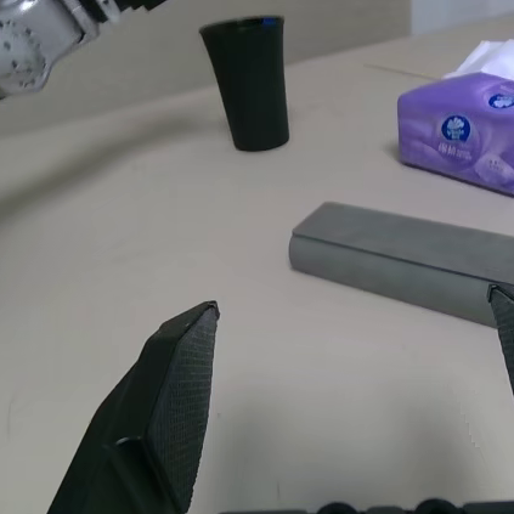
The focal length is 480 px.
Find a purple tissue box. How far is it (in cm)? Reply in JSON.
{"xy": [490, 131], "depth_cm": 35.0}
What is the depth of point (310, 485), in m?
0.18
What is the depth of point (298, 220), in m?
0.37
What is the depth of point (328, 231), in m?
0.30
